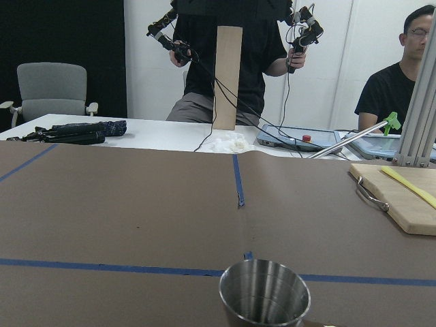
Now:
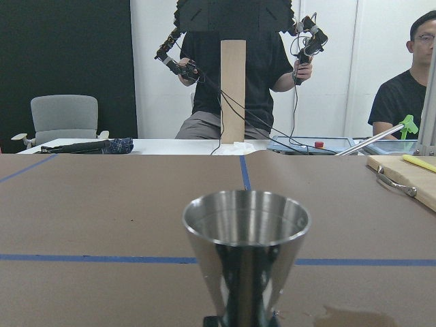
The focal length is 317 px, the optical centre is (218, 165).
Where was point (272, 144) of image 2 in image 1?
[262, 134]
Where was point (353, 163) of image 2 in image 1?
[337, 169]
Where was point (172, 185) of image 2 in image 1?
[171, 188]
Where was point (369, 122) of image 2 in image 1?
[356, 112]
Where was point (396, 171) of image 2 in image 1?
[374, 184]
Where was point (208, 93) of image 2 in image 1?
[201, 75]
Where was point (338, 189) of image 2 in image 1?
[321, 199]
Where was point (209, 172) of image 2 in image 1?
[204, 174]
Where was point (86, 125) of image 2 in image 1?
[75, 95]
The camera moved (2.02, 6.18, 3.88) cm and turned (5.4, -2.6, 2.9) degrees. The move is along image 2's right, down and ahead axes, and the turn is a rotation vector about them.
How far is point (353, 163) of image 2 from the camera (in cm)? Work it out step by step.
Same point in image 1: (337, 169)
Lens distortion: small
With the camera's turn undone = (337, 169) rotated by (-5.4, 2.6, -2.9) degrees = (355, 193)
Parallax in y = 193 - 163 = 30 px
Pixels from centre = 193 - 165 = 28 px
Depth = (focal length * move down - pixels from centre * move ahead) / parallax = (317 * 6.18 - 28 * 3.88) / 30 = (1959.06 - 108.64) / 30 = 1850.42 / 30 = 61.7 cm
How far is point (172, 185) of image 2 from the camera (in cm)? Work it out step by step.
Same point in image 1: (171, 188)
Lens distortion: small
With the camera's turn undone = (171, 188) rotated by (-5.4, 2.6, -2.9) degrees = (187, 220)
Parallax in y = 220 - 185 = 35 px
Pixels from centre = 220 - 165 = 55 px
Depth = (focal length * move down - pixels from centre * move ahead) / parallax = (317 * 6.18 - 55 * 3.88) / 35 = (1959.06 - 213.4) / 35 = 1745.66 / 35 = 49.9 cm
